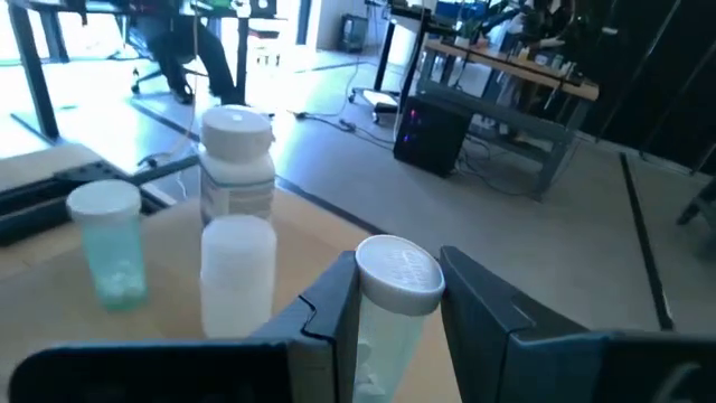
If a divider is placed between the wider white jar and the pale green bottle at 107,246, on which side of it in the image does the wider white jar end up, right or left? right
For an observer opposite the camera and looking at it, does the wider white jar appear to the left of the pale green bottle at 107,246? yes
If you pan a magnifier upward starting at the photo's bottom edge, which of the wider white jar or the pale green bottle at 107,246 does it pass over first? the pale green bottle
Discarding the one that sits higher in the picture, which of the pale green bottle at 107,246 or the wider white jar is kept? the pale green bottle
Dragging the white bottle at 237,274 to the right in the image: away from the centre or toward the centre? toward the centre
